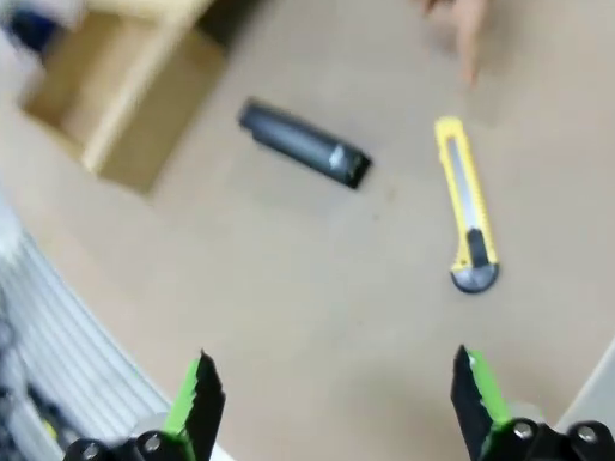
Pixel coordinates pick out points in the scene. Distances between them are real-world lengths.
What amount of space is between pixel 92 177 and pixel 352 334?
0.383 m

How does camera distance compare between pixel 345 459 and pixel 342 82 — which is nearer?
pixel 345 459

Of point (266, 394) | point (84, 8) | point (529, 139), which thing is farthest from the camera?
point (84, 8)

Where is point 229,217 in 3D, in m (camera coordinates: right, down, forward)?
(-0.076, -0.013, 0.420)

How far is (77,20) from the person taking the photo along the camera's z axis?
0.484m

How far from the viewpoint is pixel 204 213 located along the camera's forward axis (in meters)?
0.432

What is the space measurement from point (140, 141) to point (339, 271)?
0.785 ft

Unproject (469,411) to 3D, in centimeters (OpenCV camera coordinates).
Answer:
(4.6, 5.2, 11.2)

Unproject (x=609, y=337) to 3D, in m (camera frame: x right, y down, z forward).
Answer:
(0.237, 0.084, 0.278)

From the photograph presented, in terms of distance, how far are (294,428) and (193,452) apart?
283 mm

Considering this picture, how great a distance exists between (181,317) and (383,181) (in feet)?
0.782

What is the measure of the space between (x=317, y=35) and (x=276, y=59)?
4.9cm

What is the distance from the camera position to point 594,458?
0.241 ft

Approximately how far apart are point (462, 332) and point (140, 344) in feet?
1.067

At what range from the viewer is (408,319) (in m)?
0.341

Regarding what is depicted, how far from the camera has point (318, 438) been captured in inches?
13.81

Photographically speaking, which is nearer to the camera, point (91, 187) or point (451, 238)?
point (451, 238)

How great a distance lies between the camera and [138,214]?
467 mm

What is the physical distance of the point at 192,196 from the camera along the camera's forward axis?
44.2 centimetres

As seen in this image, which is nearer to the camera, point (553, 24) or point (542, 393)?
point (542, 393)

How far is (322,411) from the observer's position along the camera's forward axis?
354 mm

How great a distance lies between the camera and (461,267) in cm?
32.6

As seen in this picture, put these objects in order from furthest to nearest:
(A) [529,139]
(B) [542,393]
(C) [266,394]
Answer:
1. (C) [266,394]
2. (A) [529,139]
3. (B) [542,393]
